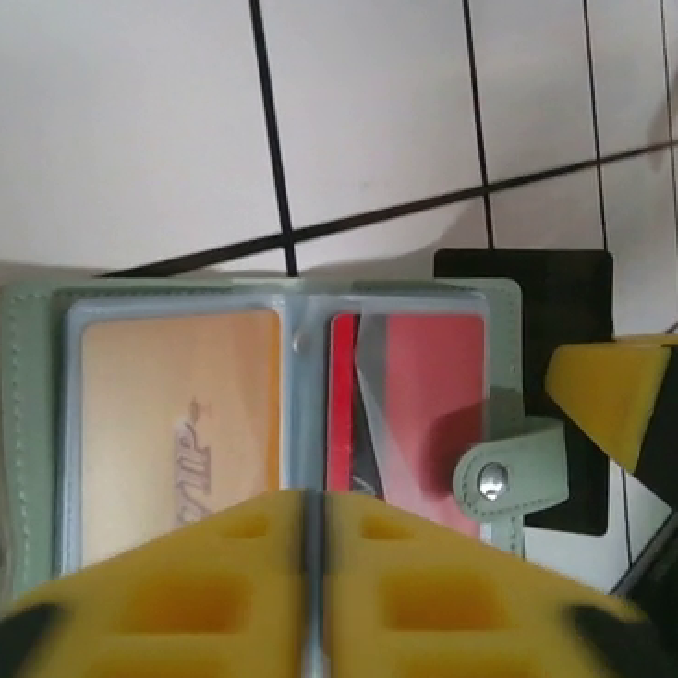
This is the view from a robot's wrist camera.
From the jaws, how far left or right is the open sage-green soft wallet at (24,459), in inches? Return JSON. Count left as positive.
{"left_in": 2.1}

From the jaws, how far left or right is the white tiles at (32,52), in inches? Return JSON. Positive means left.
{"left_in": 2.2}

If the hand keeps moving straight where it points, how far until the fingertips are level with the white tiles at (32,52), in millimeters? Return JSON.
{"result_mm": 75}

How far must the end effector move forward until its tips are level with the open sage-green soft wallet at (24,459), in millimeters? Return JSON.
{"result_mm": 37}

